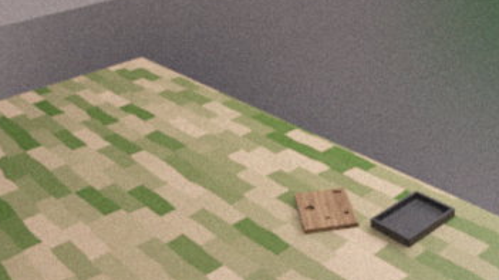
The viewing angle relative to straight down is 63°.
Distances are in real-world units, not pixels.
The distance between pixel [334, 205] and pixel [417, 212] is 12.7 cm.
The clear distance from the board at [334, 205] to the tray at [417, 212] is 1.7 cm.
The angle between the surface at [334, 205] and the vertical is 90°.
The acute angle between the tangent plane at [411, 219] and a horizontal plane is 0°.
